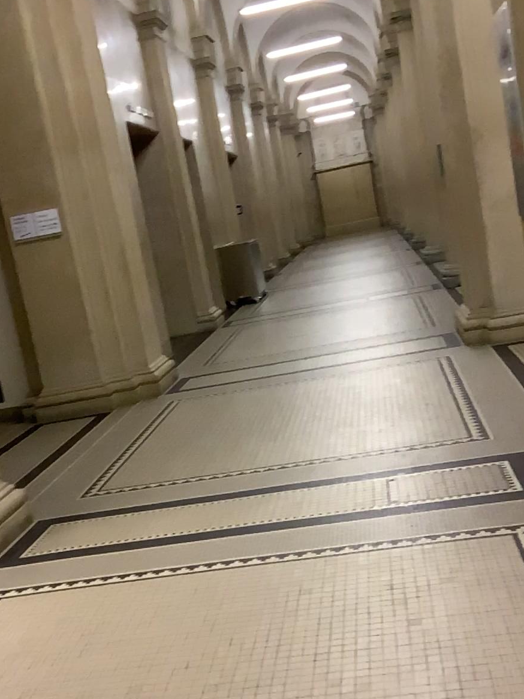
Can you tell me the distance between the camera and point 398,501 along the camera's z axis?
14.7ft

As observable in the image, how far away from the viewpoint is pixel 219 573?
399 cm

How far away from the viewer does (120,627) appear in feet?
11.8

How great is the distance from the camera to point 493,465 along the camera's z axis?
4644 millimetres

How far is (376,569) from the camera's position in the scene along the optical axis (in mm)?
3749

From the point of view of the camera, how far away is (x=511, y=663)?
2826mm
